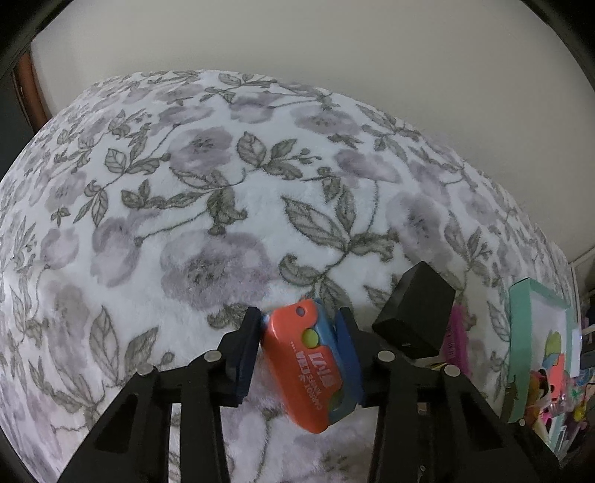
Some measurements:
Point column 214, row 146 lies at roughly 0.180 meters from the camera.
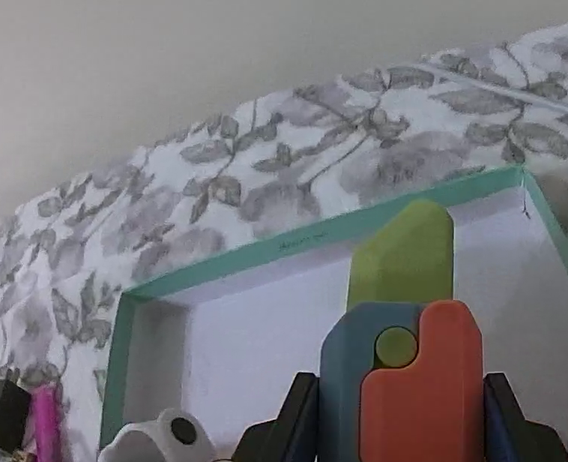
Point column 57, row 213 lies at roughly 0.433 meters from the camera.
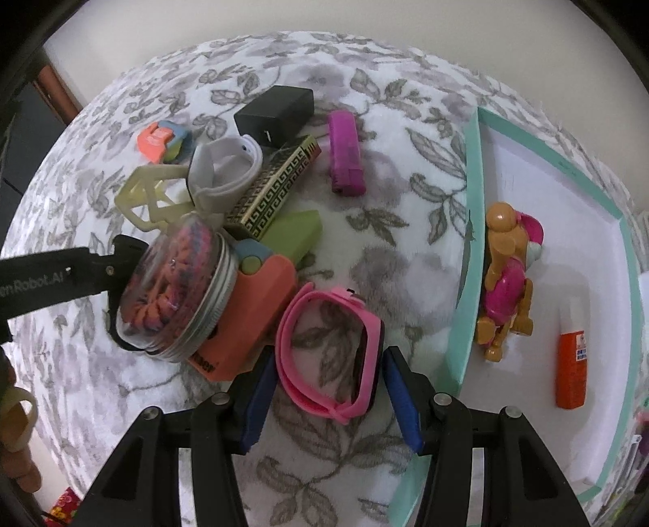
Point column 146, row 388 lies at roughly 0.115 meters from the camera.
